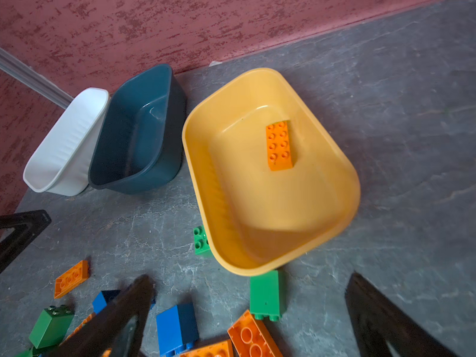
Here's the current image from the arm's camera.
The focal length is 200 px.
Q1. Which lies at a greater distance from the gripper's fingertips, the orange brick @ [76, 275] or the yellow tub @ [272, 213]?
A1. the orange brick

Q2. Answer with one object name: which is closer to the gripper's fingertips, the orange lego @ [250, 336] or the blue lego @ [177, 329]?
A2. the orange lego

